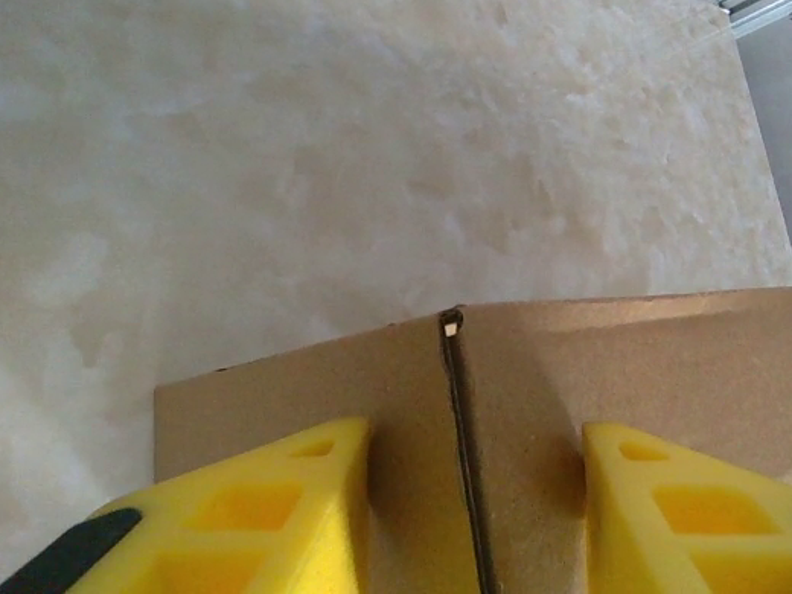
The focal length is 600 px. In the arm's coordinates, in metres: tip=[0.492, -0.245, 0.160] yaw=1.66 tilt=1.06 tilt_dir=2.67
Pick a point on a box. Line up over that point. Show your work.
Box: pixel (479, 395)
Going straight down, the gripper lands at: (476, 452)
Offset right in the image: about -0.009 m
Offset up in the image: about 0.007 m
Image right, in the arm's axes = (cos(yaw), sin(yaw)) = (cos(1.66), sin(1.66)) = (-0.089, 0.996)
Image up, in the arm's axes = (-sin(yaw), cos(yaw)) = (-0.996, -0.089)
Move = offset right * image right + offset up * image up = -0.009 * (-0.089, 0.996) + 0.007 * (-0.996, -0.089) = (-0.006, -0.010) m
Target = tip + move = (0.492, -0.245) + (-0.006, -0.010) = (0.486, -0.255) m
Length of the move = sqrt((-0.006)^2 + (-0.010)^2) = 0.012 m
Lined up to begin with (within 0.02 m)? 0.012 < 0.02, so yes
